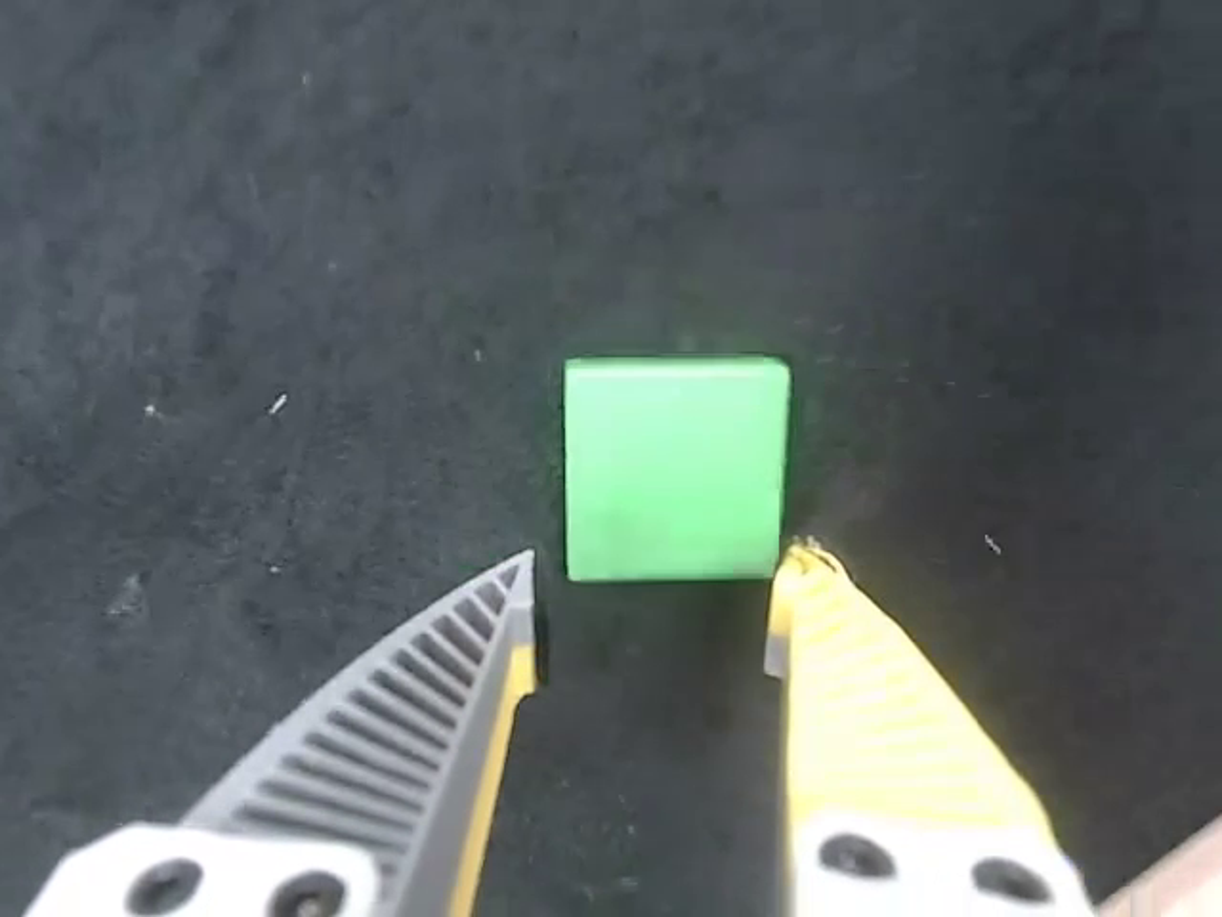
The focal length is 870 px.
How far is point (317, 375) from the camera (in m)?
0.138
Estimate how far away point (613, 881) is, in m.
0.170
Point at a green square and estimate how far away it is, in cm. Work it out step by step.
Position in the image: (674, 469)
Opposite edges: (564, 469), (787, 469)
Apparent span = 787 − 564 = 223 px
Real span ≈ 3.5 cm
Distance = focal length × real span ÷ apparent span = 870 × 3.5 ÷ 223 = 13.7 cm
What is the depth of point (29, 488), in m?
0.142
